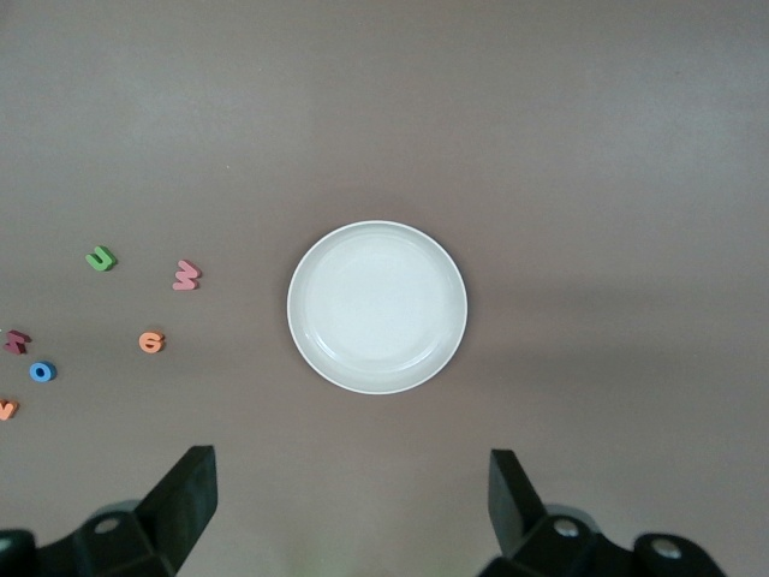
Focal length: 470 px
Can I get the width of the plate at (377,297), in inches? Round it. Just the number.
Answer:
8
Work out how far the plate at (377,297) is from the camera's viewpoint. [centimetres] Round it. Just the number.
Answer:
53
